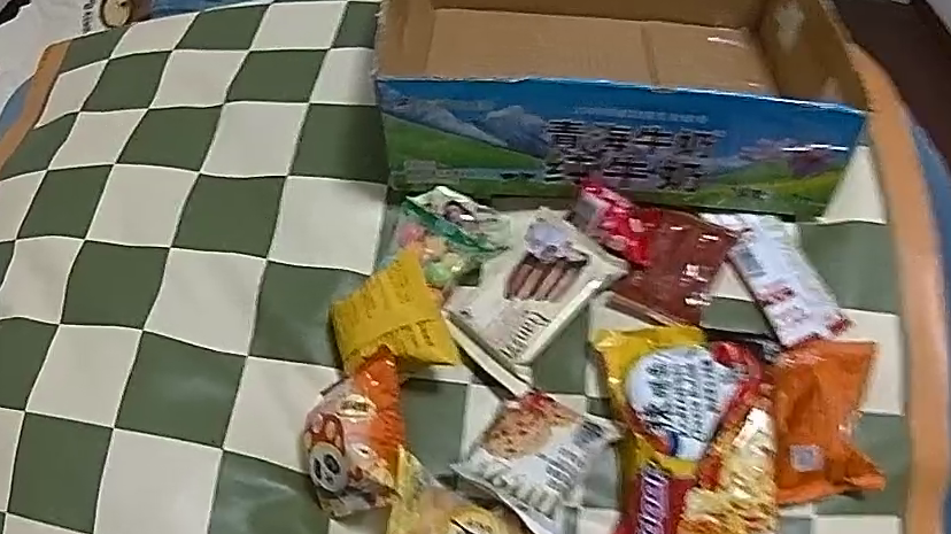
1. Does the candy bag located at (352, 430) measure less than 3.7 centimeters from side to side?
no
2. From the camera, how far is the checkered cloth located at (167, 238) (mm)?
486 millimeters
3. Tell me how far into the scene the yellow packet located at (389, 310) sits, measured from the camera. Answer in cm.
41.3 centimeters
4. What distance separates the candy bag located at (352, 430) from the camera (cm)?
38.0 centimeters
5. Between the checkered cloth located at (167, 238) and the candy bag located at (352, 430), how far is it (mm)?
220 millimeters
